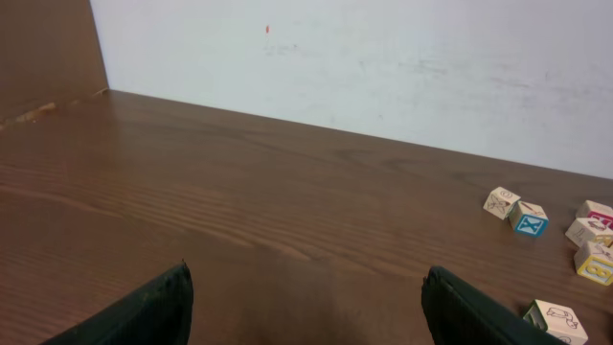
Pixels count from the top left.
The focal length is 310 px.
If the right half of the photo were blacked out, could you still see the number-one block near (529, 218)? No.
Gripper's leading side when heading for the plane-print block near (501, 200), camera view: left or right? Right.
